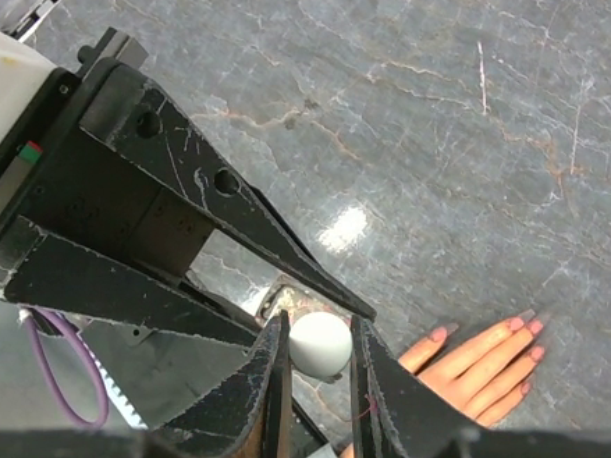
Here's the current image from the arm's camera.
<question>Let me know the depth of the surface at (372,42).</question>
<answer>50.7 centimetres.</answer>
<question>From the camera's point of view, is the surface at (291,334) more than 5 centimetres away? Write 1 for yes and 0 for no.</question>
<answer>1</answer>
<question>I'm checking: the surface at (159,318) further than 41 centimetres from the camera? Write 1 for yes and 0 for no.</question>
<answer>0</answer>
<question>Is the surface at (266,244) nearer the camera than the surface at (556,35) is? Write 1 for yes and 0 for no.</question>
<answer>1</answer>
